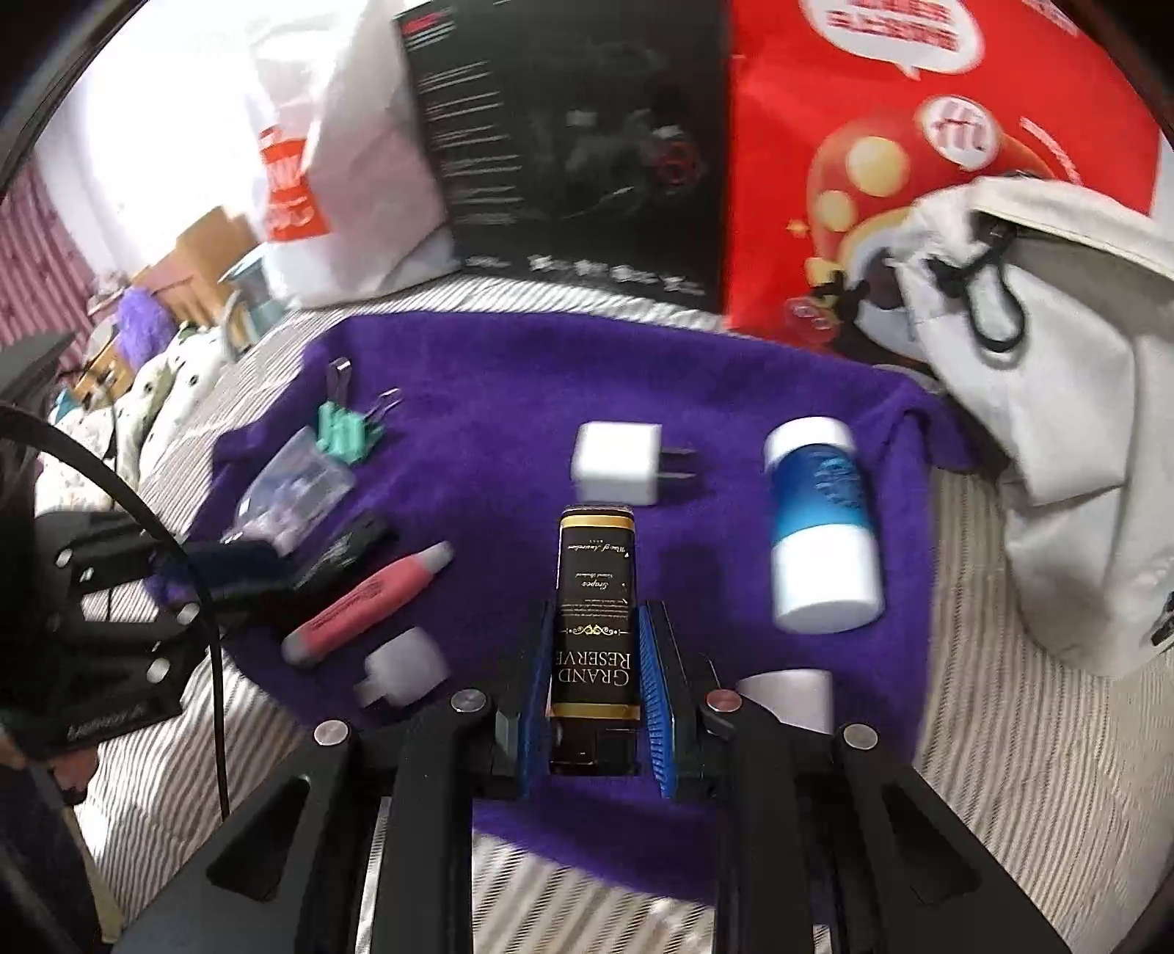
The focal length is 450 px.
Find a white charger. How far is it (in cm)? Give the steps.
Position in the image: (617, 461)
Opposite edges: (630, 504), (635, 423)
Size in the image = √((635 - 630)² + (504 - 423)²) = 81 px
True size ≈ 3.2 cm
Depth = focal length · true size / size in the image = 450 · 3.2 / 81 = 17.8 cm
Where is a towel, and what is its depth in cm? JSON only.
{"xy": [470, 465], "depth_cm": 20.9}
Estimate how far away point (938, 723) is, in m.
0.120
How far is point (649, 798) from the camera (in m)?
0.122
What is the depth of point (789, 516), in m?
0.145
